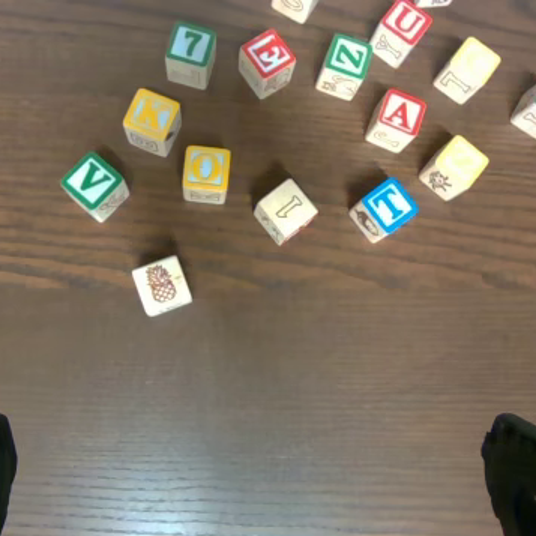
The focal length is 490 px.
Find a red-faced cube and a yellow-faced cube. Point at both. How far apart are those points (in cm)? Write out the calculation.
Red-faced cube: at (266, 57), depth ≈ 34.3 cm
Yellow-faced cube: at (153, 119), depth ≈ 32.7 cm
Difference in the image plane ≈ 9.0 cm
Depth difference = 34.3 − 32.7 = 1.6 cm
Straight-line distance = √(difference in the image plane² + depth difference²) = √(9.0² + 1.6²) = 9.1 cm
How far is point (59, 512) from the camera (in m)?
0.312
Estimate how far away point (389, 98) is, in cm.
34.7
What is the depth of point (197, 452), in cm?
32.5
